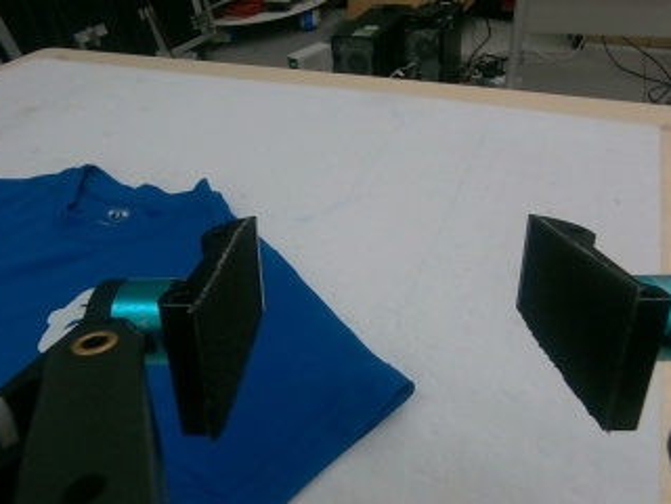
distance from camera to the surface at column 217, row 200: 312 mm.
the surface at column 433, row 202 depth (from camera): 310 mm.
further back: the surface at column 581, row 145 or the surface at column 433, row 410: The surface at column 581, row 145.
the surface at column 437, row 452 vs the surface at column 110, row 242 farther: The surface at column 110, row 242.
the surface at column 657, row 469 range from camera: 173 mm.
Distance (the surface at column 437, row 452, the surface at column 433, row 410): 19 mm.
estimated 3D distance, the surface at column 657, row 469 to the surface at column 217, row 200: 275 mm.
